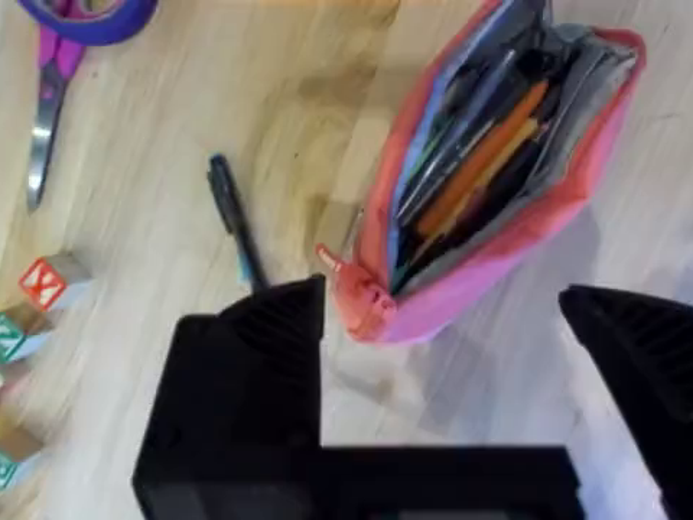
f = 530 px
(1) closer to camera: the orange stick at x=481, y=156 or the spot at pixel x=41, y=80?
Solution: the orange stick at x=481, y=156
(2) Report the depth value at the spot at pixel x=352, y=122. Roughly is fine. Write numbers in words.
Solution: three hundred sixty millimetres
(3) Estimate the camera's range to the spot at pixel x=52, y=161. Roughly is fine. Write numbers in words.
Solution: three hundred ninety-one millimetres
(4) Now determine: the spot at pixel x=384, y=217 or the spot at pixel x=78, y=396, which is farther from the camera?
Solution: the spot at pixel x=78, y=396
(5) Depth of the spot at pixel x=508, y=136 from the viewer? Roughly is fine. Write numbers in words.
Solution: three hundred fourteen millimetres
